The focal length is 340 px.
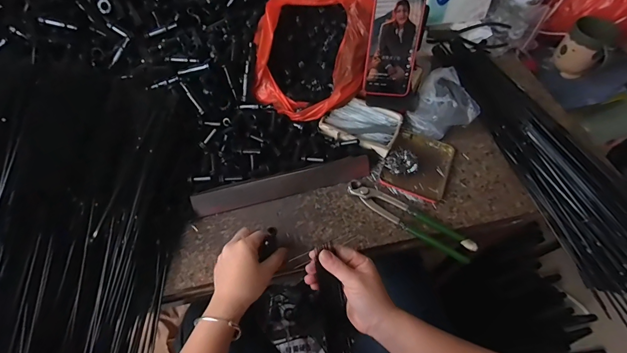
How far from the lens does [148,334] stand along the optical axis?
0.446 metres

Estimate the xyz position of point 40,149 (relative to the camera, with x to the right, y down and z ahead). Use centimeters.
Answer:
(-37.3, -3.7, 44.8)

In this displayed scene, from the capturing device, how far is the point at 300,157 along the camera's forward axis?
22.47 inches

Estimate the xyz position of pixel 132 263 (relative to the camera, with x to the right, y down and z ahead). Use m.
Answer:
(-0.244, 0.117, 0.452)

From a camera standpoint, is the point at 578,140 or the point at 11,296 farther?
the point at 578,140

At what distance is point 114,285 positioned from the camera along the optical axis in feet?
1.425

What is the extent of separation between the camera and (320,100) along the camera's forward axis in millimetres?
597

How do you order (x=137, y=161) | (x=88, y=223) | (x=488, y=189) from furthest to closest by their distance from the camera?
(x=488, y=189) → (x=137, y=161) → (x=88, y=223)

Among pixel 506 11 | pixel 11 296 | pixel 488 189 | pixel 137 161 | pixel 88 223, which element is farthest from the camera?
pixel 506 11

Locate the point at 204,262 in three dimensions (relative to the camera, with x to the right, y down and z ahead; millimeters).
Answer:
(-159, 124, 490)

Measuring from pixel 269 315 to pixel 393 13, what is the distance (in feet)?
3.196

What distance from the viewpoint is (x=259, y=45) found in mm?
593

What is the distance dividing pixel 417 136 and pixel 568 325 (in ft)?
3.285

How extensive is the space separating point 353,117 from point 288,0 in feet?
0.781

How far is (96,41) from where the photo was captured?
60.9 cm

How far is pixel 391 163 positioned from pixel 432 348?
27.5 centimetres

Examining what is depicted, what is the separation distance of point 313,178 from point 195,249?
0.693 ft

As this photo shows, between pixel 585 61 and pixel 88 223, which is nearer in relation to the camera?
pixel 88 223

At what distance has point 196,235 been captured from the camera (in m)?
0.512

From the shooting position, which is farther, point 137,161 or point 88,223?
point 137,161

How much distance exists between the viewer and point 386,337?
0.411m

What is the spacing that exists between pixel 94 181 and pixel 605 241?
72.3cm

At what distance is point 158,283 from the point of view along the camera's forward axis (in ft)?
1.544
